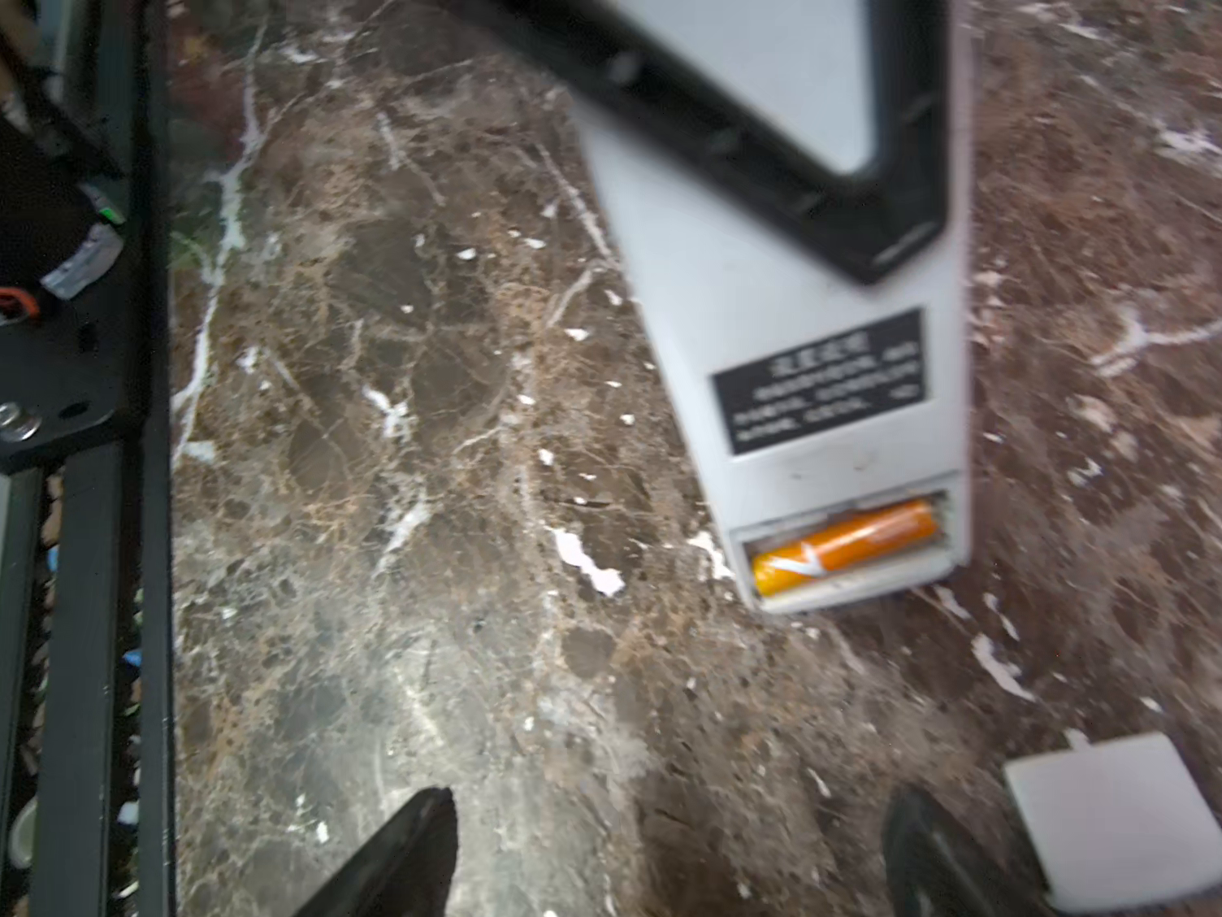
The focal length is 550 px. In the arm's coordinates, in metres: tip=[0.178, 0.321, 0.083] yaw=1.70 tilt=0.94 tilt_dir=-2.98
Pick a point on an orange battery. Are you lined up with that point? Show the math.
Orange battery: pixel (885, 530)
Where the gripper would land if lowered vertically: (668, 816)
Offset right in the picture ≈ 0.049 m
Offset up in the picture ≈ 0.052 m
Picture right, in the arm's axes = (cos(yaw), sin(yaw)) = (cos(1.70), sin(1.70)) = (-0.129, 0.992)
Picture up, in the arm's axes = (-sin(yaw), cos(yaw)) = (-0.992, -0.129)
Move = offset right · picture right + offset up · picture up = 0.049 · (-0.129, 0.992) + 0.052 · (-0.992, -0.129) = (-0.058, 0.042) m
Target = tip + move = (0.178, 0.321) + (-0.058, 0.042) = (0.120, 0.363) m
Length of the move = √((-0.058)² + 0.042²) = 0.072 m
Lined up (within 0.02 m)? 0.072 ≥ 0.02, so no
